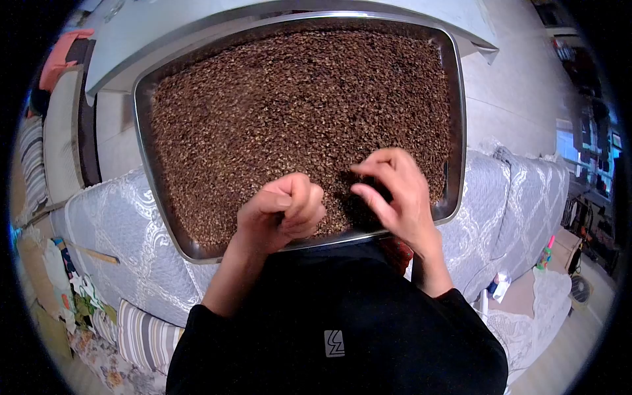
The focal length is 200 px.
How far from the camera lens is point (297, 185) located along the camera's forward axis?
210mm

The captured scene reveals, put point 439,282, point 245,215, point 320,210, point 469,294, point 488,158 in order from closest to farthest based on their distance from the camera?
1. point 245,215
2. point 320,210
3. point 439,282
4. point 488,158
5. point 469,294

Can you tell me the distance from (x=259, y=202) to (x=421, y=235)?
205mm

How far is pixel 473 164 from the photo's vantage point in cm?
45.7

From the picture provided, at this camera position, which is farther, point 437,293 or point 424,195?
point 437,293

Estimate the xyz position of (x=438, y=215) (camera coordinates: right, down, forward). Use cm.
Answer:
(24.6, 2.7, 36.2)

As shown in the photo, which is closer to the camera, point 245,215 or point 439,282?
point 245,215

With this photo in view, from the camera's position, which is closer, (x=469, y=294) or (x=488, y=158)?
(x=488, y=158)

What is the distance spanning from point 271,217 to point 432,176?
31.6 centimetres

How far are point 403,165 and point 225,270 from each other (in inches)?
11.42

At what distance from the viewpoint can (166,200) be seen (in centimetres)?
31.9

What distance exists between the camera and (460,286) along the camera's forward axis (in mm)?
572

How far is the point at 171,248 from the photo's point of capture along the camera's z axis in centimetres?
46.5

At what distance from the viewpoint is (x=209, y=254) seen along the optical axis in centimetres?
38.3

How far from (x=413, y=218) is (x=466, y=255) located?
496 mm

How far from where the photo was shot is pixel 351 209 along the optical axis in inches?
14.45

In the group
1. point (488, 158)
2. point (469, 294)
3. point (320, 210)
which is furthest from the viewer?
point (469, 294)

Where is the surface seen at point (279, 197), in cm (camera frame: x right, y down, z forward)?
(-4.0, -0.6, 20.7)

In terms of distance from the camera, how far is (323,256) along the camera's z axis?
34.9cm

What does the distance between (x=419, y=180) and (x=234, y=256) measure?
273 mm

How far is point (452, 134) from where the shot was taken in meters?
0.315

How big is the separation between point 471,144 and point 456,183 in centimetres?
61.2

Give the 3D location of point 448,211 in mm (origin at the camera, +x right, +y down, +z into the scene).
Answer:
(267, 18, 354)
